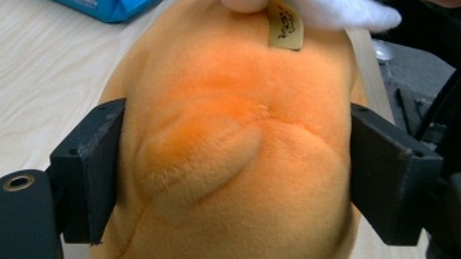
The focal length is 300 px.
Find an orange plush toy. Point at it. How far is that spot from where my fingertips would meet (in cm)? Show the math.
Where the fingertips would meet: pixel (226, 117), depth ≈ 11.4 cm
Orange plush toy: pixel (233, 91), depth ≈ 6.9 cm
Forward = object depth − fingertip depth = 6.9 − 11.4 = -4.5 cm
Right of the fingertips ≈ -0.2 cm
Down from the fingertips ≈ -0.9 cm
Straight-line distance = √(forward² + right² + down²) = √((-4.5)² + (-0.2)² + (-0.9)²) = 4.6 cm
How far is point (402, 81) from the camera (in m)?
1.37
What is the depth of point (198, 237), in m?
0.07
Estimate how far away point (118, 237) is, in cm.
8.0
